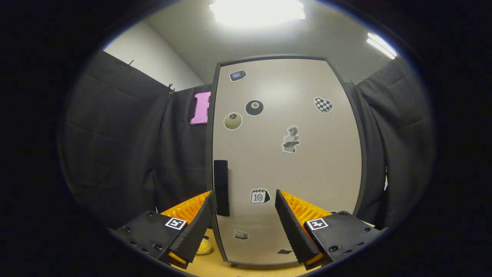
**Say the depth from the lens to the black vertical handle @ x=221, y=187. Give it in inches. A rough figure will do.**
9

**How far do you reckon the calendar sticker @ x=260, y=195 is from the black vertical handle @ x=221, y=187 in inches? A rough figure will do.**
3

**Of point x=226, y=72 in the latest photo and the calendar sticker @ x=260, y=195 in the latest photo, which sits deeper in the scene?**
point x=226, y=72 in the latest photo

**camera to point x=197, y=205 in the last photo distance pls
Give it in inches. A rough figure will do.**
4

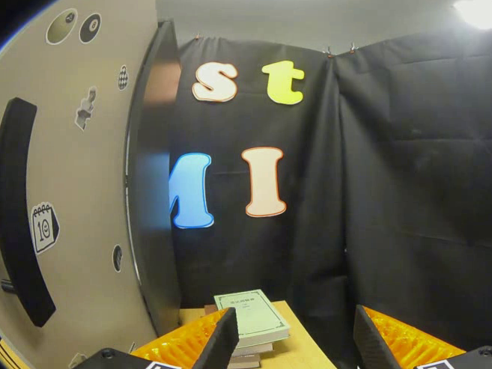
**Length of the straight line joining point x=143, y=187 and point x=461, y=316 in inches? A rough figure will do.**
38

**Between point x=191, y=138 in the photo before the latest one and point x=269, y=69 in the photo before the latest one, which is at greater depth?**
point x=191, y=138 in the photo before the latest one

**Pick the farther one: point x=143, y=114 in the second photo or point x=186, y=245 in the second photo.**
point x=186, y=245 in the second photo

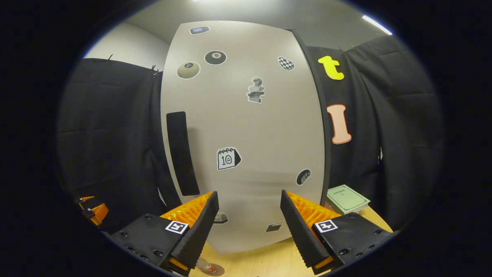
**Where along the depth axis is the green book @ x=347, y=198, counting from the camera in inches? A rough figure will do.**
17

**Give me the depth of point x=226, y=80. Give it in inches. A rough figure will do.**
9

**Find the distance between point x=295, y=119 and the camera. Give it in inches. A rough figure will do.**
10

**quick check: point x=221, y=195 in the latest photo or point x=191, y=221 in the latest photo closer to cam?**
point x=191, y=221 in the latest photo

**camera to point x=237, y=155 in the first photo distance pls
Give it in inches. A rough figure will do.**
11

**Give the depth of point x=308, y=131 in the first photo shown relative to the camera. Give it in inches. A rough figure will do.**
10

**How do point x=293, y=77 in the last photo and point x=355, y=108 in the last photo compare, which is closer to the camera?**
point x=293, y=77 in the last photo

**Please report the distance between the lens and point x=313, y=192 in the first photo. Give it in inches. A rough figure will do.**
8

